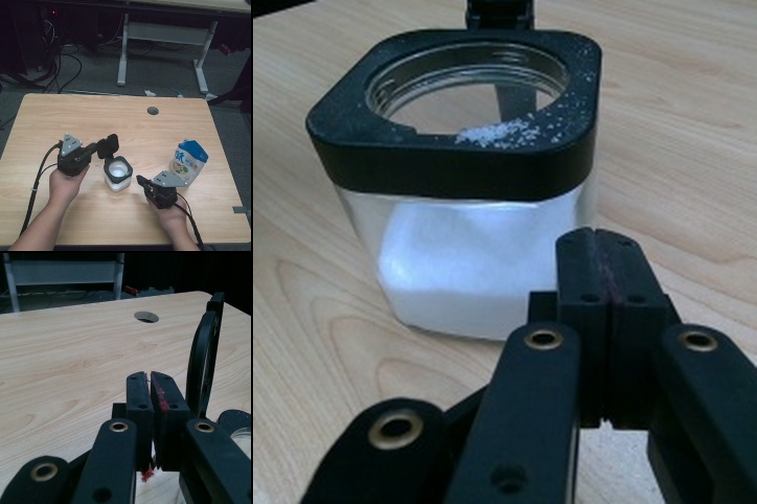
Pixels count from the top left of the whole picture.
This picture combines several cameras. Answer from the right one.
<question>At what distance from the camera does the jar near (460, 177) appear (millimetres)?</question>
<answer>About 108mm from the camera.</answer>
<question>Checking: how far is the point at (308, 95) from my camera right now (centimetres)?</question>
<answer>Around 31.8cm.</answer>
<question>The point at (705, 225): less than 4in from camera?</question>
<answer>no</answer>
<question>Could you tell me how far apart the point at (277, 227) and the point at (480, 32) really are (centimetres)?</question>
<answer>It's about 13.4cm.</answer>
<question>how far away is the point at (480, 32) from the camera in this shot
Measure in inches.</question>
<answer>Roughly 6.0in.</answer>
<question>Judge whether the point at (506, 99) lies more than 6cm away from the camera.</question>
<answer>yes</answer>
